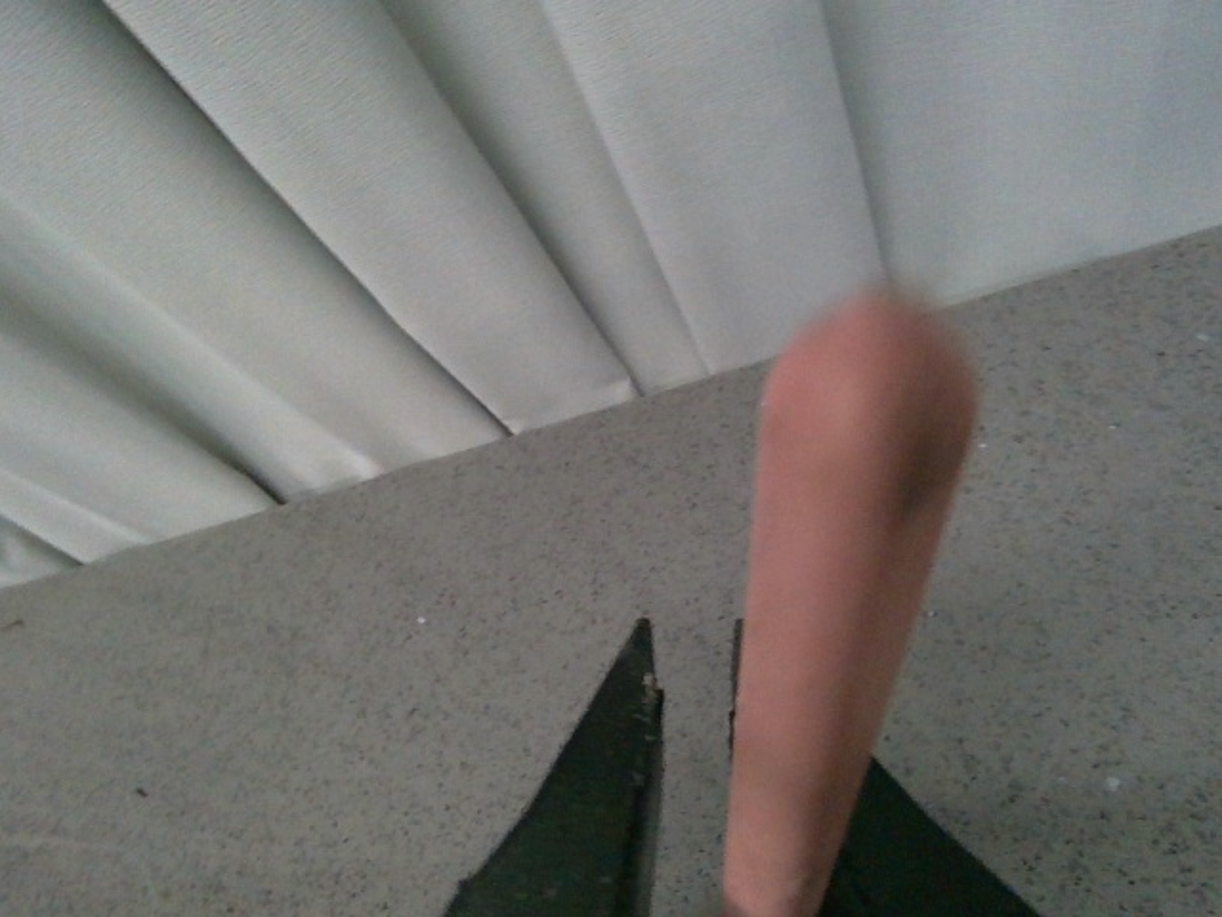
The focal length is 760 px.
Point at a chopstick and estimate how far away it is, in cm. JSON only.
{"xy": [841, 595], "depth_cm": 4.5}
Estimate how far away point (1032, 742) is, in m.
0.26
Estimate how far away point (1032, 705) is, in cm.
27.0
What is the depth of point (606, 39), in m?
0.25
